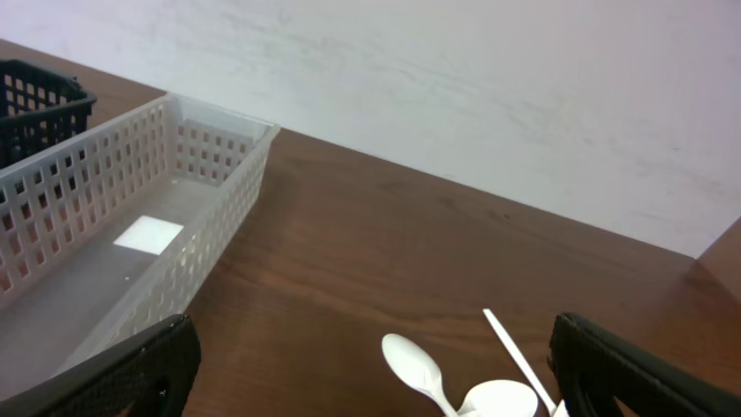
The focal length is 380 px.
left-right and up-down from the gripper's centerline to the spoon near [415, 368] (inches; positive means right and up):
(1, -7)
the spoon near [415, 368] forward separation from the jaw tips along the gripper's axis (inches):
6
